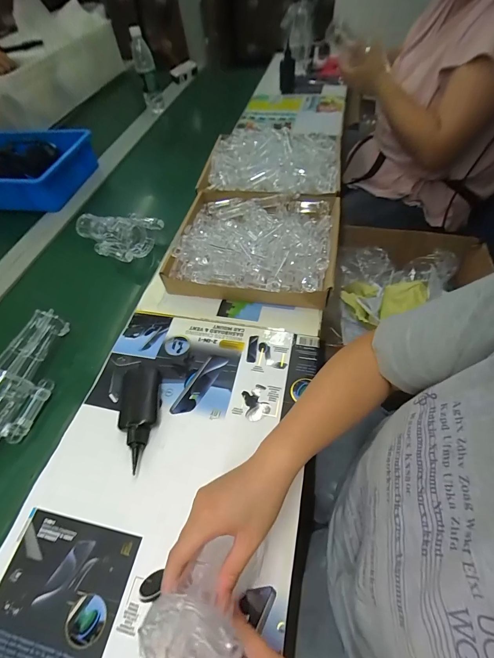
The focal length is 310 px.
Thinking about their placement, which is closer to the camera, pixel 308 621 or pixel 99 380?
pixel 308 621

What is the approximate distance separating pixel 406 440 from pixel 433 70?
31.25 inches

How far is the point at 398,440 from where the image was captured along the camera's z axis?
1.004 feet

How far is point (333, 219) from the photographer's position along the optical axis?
632 mm

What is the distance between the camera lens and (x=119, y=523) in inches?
14.85

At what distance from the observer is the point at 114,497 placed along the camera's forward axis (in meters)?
0.393

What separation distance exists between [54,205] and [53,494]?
0.708m

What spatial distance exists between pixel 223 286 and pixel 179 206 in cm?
99.7

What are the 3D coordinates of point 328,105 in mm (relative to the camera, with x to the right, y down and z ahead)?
(276, -759, 1055)

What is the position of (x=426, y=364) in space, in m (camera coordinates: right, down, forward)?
(0.186, 0.037, 0.323)

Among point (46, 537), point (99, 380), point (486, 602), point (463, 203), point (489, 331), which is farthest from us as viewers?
point (463, 203)

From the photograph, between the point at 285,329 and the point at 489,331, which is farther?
the point at 285,329

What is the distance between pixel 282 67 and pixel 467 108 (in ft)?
2.791

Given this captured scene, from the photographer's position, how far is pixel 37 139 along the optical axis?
0.910 metres

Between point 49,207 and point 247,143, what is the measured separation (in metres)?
0.532

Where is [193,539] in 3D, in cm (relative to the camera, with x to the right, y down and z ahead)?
(-4.6, 18.0, 26.6)

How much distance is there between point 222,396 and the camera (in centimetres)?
46.6

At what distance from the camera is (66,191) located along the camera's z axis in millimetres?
816

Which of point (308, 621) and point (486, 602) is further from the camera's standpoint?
point (308, 621)

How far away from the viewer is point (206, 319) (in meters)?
0.559

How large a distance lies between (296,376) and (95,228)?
21.98 inches

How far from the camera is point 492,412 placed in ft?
0.760

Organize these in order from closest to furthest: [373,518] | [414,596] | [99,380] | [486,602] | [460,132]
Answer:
[486,602] < [414,596] < [373,518] < [99,380] < [460,132]
